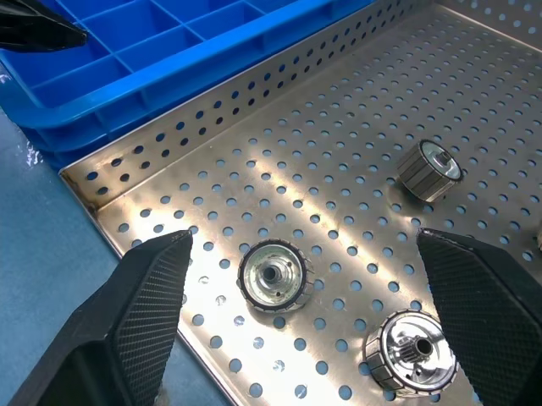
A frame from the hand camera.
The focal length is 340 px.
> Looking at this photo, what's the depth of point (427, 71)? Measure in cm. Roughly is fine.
33 centimeters
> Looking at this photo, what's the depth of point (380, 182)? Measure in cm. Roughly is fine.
25 centimeters
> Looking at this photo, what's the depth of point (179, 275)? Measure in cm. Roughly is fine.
9 centimeters
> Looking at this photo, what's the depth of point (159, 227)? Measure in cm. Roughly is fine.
22 centimeters
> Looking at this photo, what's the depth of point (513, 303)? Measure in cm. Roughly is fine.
6 centimeters
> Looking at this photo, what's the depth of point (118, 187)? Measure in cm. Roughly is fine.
22 centimeters
